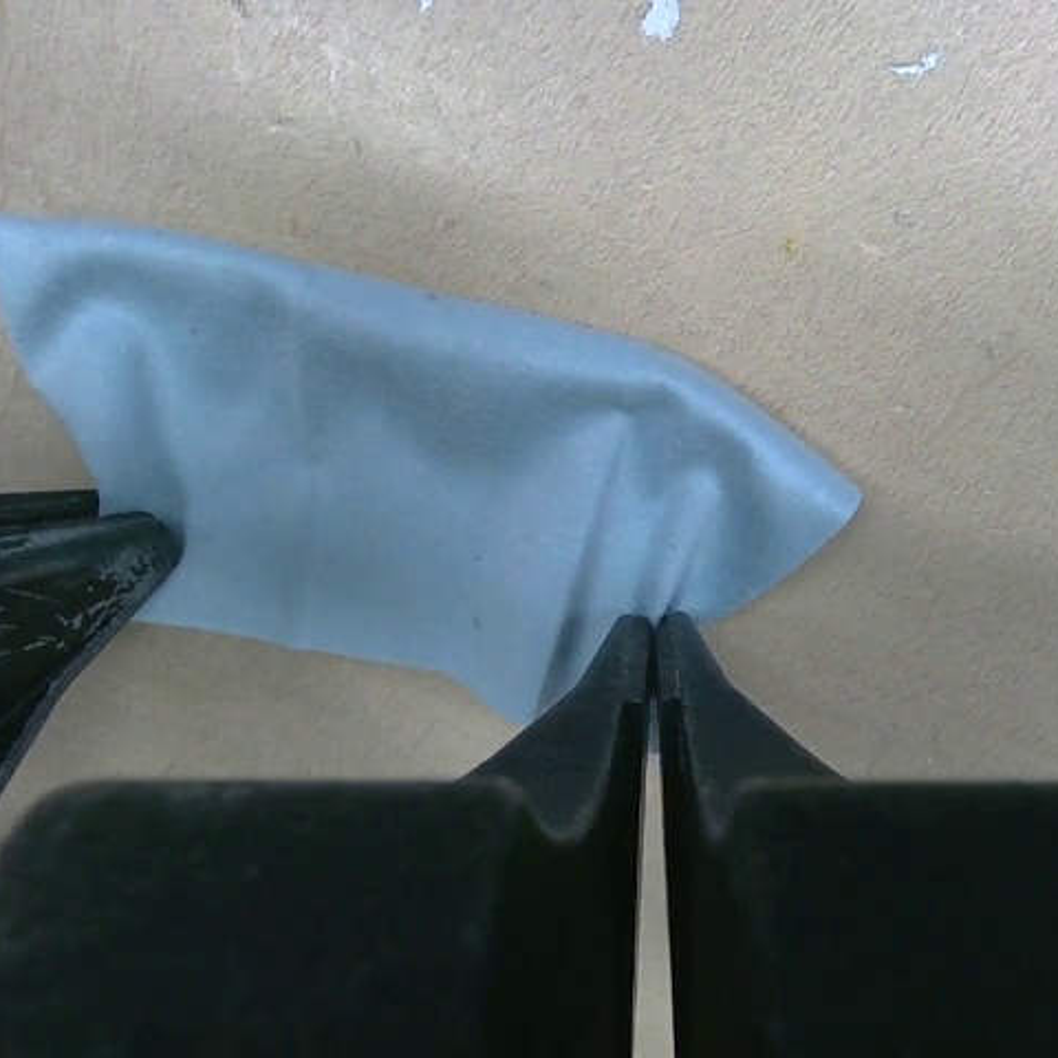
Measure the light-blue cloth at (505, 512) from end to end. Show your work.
Real span ≈ 12.6 cm
Endpoints: (44, 397), (777, 580)
Span in the image = √((777 − 44)² + (580 − 397)²) = 755 px
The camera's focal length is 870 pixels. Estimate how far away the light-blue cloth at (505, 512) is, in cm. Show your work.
Distance = focal length × real span / span in the image = 870 × 12.6 / 755 = 14.5 cm
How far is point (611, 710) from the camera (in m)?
0.099
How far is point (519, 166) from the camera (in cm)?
12.9
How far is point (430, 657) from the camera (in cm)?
15.7
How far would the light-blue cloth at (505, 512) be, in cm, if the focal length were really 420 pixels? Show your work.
Distance = focal length × real span / span in the image = 420 × 12.6 / 755 = 7.0 cm
